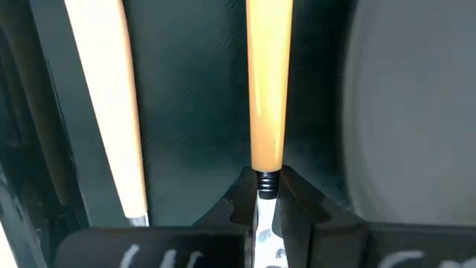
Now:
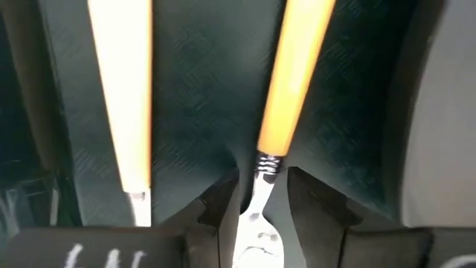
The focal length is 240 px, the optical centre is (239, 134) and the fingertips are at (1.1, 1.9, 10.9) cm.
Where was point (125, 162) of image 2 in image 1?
[123, 193]
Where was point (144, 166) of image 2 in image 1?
[141, 193]
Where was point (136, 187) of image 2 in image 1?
[136, 212]
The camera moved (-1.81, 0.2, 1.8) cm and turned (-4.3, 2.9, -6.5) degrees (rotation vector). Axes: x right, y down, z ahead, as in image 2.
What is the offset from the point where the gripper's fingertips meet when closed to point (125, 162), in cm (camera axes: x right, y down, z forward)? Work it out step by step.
Match in image 1: (123, 193)
Lens distortion: small
With the camera's turn undone = (123, 193) rotated by (4.3, -2.9, 6.5) degrees = (104, 161)
Parallax in x = 104 - 125 = -21 px
Pixels from centre = 104 - 239 = -135 px
Depth = (focal length * move right - pixels from centre * move ahead) / parallax = (240 * (-1.81) - (-135) * 1.8) / (-21) = (-434.4 - (-243)) / (-21) = -191.4 / (-21) = 9.1 cm
Right of the camera = (x - centre x) * depth / focal length = (125 - 239) * 9.1 / 240 = -4.3 cm
Down from the camera = (y - centre y) * depth / focal length = (162 - 134) * 9.1 / 240 = 1.1 cm
Offset = (right, down, depth) - fingertips = (-4.3, 1.1, 9.1) - (1.1, 1.9, 10.9) = (-5.4, -0.8, -1.8) cm
Between the fingers? no
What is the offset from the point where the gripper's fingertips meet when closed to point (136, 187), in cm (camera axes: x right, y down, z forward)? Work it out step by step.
Match in image 1: (136, 212)
Lens distortion: small
With the camera's turn undone = (136, 212) rotated by (4.3, -2.9, 6.5) degrees = (116, 181)
Parallax in x = 116 - 136 = -20 px
Pixels from centre = 116 - 239 = -123 px
Depth = (focal length * move right - pixels from centre * move ahead) / parallax = (240 * (-1.81) - (-123) * 1.8) / (-20) = (-434.4 - (-221.4)) / (-20) = -213 / (-20) = 10.7 cm
Right of the camera = (x - centre x) * depth / focal length = (136 - 239) * 10.7 / 240 = -4.6 cm
Down from the camera = (y - centre y) * depth / focal length = (187 - 134) * 10.7 / 240 = 2.4 cm
Offset = (right, down, depth) - fingertips = (-4.6, 2.4, 10.7) - (1.1, 1.9, 10.9) = (-5.7, 0.5, -0.2) cm
Between the fingers? no
